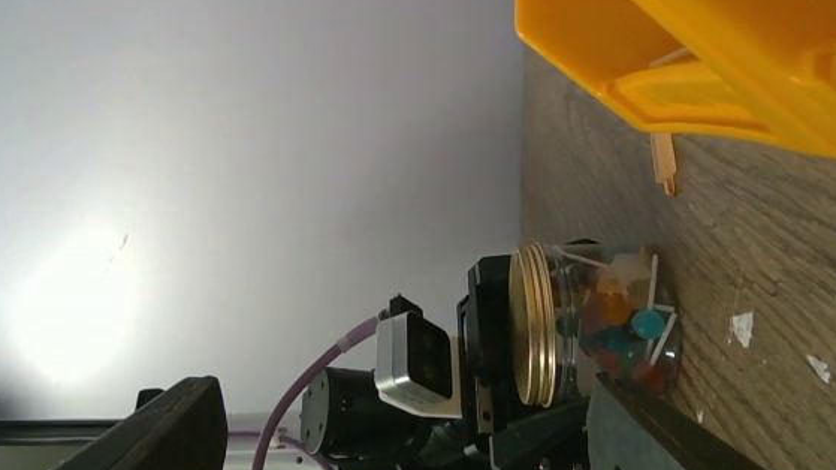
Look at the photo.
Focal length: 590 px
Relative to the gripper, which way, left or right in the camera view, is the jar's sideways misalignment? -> right
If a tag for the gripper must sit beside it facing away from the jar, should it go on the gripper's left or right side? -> left
